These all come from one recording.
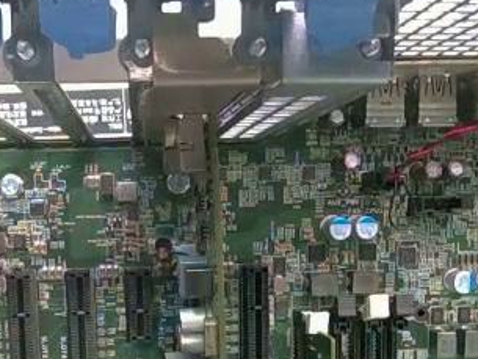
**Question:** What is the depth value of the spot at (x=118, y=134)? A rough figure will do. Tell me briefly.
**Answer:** About 21 cm.

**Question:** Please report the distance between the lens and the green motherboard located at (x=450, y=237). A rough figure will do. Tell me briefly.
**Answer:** It's roughly 23 cm from the lens.

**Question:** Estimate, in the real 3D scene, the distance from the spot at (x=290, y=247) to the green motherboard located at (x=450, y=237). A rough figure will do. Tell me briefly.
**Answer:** Best guess: 6 cm.

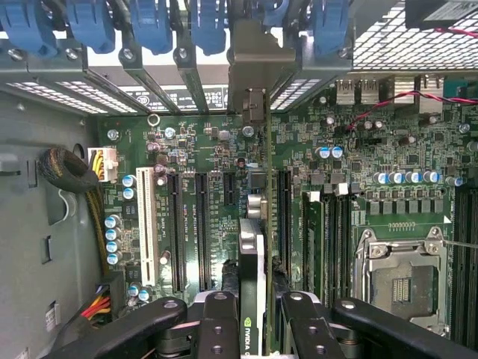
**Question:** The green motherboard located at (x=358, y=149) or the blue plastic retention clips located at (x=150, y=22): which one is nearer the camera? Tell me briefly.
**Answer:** I'd say the blue plastic retention clips.

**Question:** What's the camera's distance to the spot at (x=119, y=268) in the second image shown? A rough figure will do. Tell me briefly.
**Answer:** I'd estimate 22 cm.

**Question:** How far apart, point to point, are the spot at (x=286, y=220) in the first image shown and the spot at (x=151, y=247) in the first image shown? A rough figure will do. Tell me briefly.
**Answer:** I'd say 5 cm.

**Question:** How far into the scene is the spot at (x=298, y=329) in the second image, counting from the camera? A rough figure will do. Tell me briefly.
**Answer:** Around 8 cm.

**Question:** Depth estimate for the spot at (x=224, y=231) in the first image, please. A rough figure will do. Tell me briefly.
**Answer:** That's 22 cm.

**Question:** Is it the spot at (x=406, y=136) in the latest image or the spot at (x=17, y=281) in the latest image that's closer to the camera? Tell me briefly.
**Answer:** Looks like the spot at (x=17, y=281) in the latest image.

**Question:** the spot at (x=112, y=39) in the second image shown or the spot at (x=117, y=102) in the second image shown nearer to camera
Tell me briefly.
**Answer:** the spot at (x=112, y=39) in the second image shown

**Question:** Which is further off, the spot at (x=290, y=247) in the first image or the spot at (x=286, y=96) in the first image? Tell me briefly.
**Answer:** The spot at (x=290, y=247) in the first image is further.

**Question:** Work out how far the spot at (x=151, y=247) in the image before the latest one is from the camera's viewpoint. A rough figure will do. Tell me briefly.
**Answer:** Its depth is about 22 cm.

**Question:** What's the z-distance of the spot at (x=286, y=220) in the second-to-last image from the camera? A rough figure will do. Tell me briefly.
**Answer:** Roughly 22 cm from the viewpoint.

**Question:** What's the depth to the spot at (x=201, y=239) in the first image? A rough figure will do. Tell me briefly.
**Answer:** About 22 cm from the camera.

